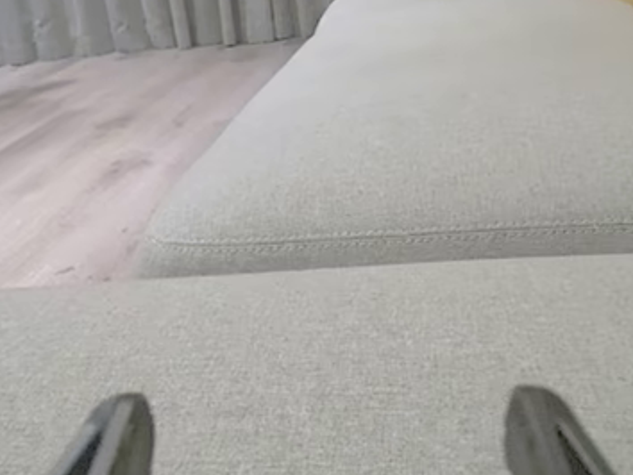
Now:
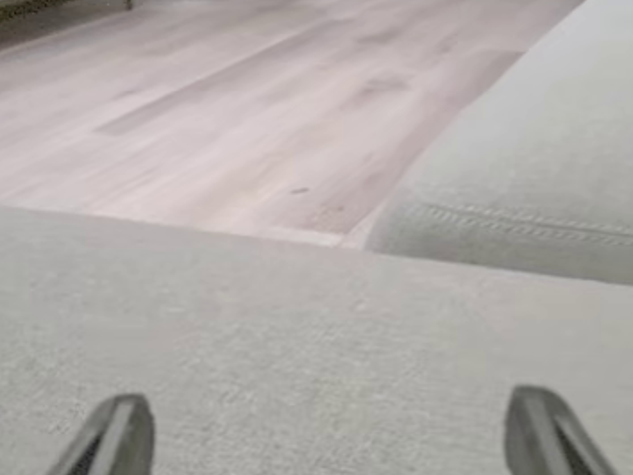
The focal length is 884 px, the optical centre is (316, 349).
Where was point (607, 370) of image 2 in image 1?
[292, 314]
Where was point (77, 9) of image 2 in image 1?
out of view
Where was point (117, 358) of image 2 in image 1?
out of view
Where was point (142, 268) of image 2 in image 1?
out of view
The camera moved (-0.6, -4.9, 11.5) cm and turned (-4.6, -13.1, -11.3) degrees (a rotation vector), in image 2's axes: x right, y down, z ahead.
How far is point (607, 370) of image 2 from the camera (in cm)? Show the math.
Match in image 1: (292, 314)
Lens distortion: small
Corrected for the turn = (292, 314) rotated by (4.6, 13.1, 11.3) degrees = (511, 257)
Shift in y = 257 - 370 = -113 px
Pixels from centre = 257 - 349 = -92 px
Depth = (focal length × move down - pixels from centre × move ahead) / shift = (884 × (-4.9) - (-92) × 11.5) / (-113) = (-4331.6 - (-1058)) / (-113) = -3273.6 / (-113) = 29.0 cm
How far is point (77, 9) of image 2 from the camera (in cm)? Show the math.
Match in image 1: out of view, so can't triangulate
Estimated depth ≈ 299.2 cm
